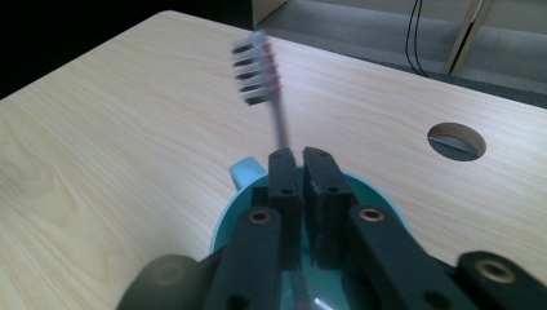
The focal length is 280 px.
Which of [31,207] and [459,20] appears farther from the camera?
[459,20]

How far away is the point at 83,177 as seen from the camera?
0.294 m

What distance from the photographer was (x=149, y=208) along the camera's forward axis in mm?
259

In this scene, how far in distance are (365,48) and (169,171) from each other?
154.9cm

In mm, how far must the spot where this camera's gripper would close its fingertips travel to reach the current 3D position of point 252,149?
182

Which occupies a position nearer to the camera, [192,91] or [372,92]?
[372,92]

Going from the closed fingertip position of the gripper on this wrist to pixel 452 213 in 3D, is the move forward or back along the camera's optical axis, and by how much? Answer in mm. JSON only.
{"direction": "forward", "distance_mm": 111}

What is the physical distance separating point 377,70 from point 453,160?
0.150m

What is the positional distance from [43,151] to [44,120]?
0.210 ft

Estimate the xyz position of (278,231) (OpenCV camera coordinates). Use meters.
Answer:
(0.001, 0.018, 0.065)

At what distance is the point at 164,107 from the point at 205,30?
0.195m

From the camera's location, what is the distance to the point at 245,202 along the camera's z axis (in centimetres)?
13.1

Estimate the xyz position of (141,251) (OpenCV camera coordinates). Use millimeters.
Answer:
(-110, 81, 233)

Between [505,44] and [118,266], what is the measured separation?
1.899 m

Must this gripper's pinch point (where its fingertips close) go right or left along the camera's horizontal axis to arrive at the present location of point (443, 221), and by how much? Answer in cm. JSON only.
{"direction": "right", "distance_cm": 12.5}

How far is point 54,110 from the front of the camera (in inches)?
14.91

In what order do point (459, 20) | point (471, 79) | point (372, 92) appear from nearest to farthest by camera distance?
point (372, 92) → point (459, 20) → point (471, 79)

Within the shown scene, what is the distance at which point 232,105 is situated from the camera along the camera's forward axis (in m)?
0.340

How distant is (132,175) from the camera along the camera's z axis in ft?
0.945

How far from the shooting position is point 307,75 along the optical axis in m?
0.360

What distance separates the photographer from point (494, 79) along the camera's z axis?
4.237 feet

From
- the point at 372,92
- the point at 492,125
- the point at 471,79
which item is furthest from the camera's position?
the point at 471,79

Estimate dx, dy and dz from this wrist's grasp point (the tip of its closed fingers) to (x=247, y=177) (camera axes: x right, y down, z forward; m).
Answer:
(-0.023, 0.006, 0.039)

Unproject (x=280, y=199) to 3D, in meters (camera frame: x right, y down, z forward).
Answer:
(0.002, 0.012, 0.078)

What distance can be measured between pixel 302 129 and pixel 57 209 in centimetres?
25.7

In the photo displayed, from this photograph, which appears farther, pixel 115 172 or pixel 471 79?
pixel 471 79

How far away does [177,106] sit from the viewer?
350 mm
